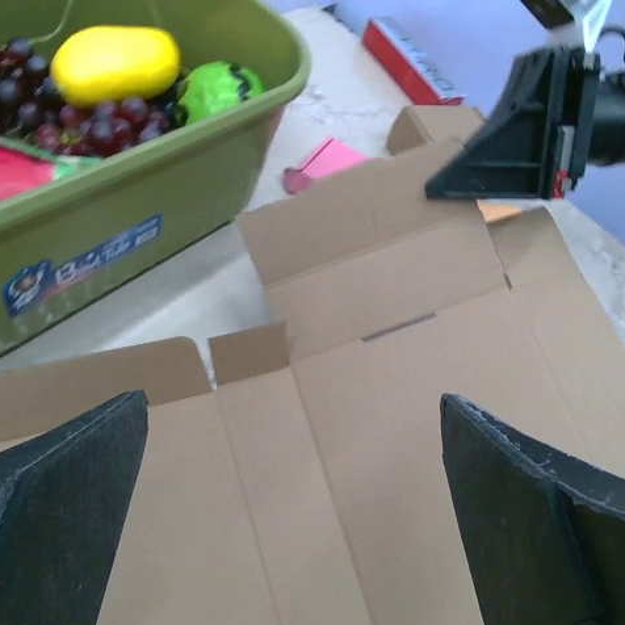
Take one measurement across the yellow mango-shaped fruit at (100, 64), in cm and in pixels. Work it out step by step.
True size: about 10.9 cm
Endpoints: (51, 72), (179, 53)
Apparent size = sqrt((179 - 51)^2 + (72 - 53)^2) = 129 px
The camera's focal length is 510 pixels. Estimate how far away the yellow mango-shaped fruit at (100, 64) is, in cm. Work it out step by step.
Depth = focal length * true size / apparent size = 510 * 10.9 / 129 = 43.1 cm
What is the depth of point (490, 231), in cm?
39.5
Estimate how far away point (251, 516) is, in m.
0.359
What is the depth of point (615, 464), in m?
0.340
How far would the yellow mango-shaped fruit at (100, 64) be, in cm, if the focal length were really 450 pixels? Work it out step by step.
Depth = focal length * true size / apparent size = 450 * 10.9 / 129 = 38.0 cm
